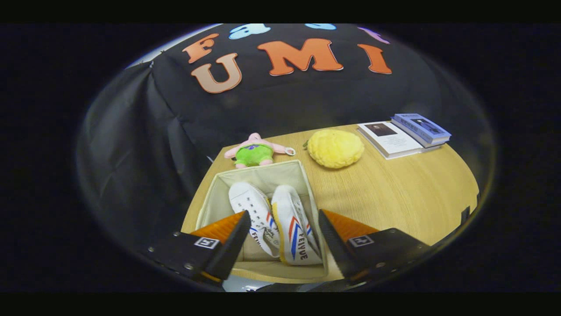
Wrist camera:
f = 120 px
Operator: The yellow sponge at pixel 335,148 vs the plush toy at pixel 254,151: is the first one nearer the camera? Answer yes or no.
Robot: Yes
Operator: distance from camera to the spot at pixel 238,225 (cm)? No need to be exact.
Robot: 10 centimeters
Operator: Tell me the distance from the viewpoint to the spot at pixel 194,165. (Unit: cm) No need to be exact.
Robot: 62 centimeters
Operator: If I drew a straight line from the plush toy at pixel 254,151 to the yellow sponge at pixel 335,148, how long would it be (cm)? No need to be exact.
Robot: 23 centimeters
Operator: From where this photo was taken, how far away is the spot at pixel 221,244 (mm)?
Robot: 71 millimeters
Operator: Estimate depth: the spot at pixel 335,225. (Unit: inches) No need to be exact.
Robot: 4 inches
